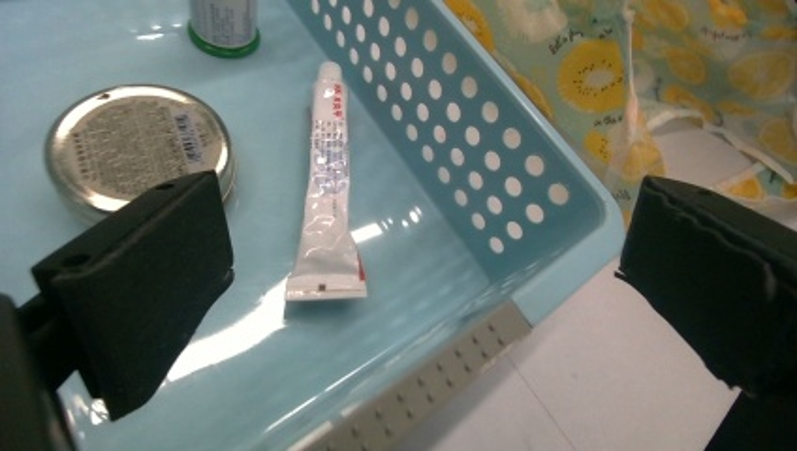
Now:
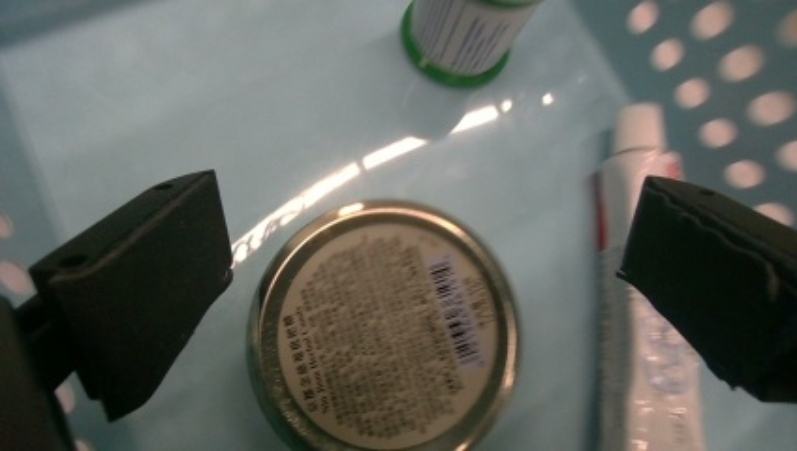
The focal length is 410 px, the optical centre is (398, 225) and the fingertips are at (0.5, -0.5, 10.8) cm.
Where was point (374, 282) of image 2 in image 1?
[137, 121]
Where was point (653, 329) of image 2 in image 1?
[321, 161]
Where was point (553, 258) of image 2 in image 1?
[282, 145]
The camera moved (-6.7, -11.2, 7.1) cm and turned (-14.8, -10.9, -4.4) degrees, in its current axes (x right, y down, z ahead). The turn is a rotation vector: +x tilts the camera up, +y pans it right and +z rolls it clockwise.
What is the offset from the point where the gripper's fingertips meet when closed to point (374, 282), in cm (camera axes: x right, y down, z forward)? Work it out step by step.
In image 1: (137, 121)
Lens distortion: small
Without the rotation = (137, 121) rotated by (14.8, 10.9, 4.4) degrees = (228, -3)
Disparity in y = -3 − 282 = -285 px
Pixels from centre = -3 − 225 = -228 px
Depth = (focal length × move down − pixels from centre × move ahead) ÷ disparity = (410 × (-11.2) − (-228) × 7.1) ÷ (-285) = (-4592 − (-1618.8)) ÷ (-285) = -2973.2 ÷ (-285) = 10.4 cm
Right of the camera = (x − centre x) × depth ÷ focal length = (374 − 398) × 10.4 ÷ 410 = -0.6 cm
Down from the camera = (y − centre y) × depth ÷ focal length = (282 − 225) × 10.4 ÷ 410 = 1.4 cm
From the fingertips = (right, down, depth) − fingertips = (-0.6, 1.4, 10.4) − (0.5, -0.5, 10.8) = (-1.1, 1.9, -0.4) cm
Between the fingers? maybe
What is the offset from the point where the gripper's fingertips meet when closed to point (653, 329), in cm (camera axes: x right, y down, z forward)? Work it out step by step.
In image 1: (321, 161)
Lens distortion: small
Without the rotation = (321, 161) rotated by (14.8, 10.9, 4.4) degrees = (407, 44)
Disparity in y = 44 − 329 = -285 px
Pixels from centre = 44 − 225 = -181 px
Depth = (focal length × move down − pixels from centre × move ahead) ÷ disparity = (410 × (-11.2) − (-181) × 7.1) ÷ (-285) = (-4592 − (-1285.1)) ÷ (-285) = -3306.9 ÷ (-285) = 11.6 cm
Right of the camera = (x − centre x) × depth ÷ focal length = (653 − 398) × 11.6 ÷ 410 = 7.2 cm
Down from the camera = (y − centre y) × depth ÷ focal length = (329 − 225) × 11.6 ÷ 410 = 2.9 cm
From the fingertips = (right, down, depth) − fingertips = (7.2, 2.9, 11.6) − (0.5, -0.5, 10.8) = (6.7, 3.4, 0.8) cm
Between the fingers? no
